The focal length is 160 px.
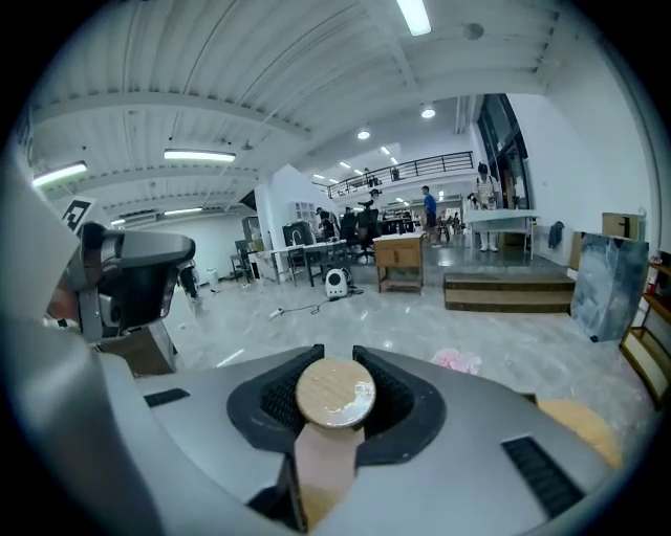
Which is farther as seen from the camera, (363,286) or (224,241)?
(224,241)

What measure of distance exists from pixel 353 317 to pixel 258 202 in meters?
4.106

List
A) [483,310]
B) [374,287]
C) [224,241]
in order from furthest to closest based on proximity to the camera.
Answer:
[224,241] > [374,287] > [483,310]

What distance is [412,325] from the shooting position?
53.86 inches

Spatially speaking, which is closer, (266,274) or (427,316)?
(427,316)

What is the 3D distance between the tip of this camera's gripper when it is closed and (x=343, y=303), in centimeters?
203.8

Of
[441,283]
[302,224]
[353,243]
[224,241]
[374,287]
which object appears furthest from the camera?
[224,241]

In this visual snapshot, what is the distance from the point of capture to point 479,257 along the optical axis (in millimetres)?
2080

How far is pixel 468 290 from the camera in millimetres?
1530

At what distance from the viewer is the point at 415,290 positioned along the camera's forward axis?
2.075 meters

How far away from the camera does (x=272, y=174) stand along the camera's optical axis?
11.108 feet

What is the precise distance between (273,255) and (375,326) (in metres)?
3.128

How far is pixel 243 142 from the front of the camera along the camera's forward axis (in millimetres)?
2163

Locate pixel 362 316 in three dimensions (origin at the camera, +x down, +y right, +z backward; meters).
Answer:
(0.540, 0.258, -1.696)

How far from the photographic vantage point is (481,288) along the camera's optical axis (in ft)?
4.775

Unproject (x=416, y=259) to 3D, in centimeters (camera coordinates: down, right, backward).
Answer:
(-11.0, 94.8, -180.9)

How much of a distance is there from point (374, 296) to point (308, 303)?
0.963 meters

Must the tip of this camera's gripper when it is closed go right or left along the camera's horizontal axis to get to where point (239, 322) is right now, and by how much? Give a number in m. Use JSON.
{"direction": "left", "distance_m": 1.367}

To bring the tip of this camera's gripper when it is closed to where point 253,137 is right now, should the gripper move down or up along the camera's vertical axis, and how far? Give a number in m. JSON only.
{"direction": "up", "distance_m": 2.361}

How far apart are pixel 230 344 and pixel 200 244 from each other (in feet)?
17.299

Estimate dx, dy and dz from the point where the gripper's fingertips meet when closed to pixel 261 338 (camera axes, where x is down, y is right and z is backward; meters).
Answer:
(0.708, -0.825, -1.410)

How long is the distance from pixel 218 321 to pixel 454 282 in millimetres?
3294

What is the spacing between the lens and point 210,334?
1.631 m

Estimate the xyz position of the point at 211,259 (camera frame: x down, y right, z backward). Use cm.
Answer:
(-33.7, -476.6, -494.9)

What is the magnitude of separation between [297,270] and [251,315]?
1.672 meters

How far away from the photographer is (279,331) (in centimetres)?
163.1

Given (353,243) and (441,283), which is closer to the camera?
(441,283)
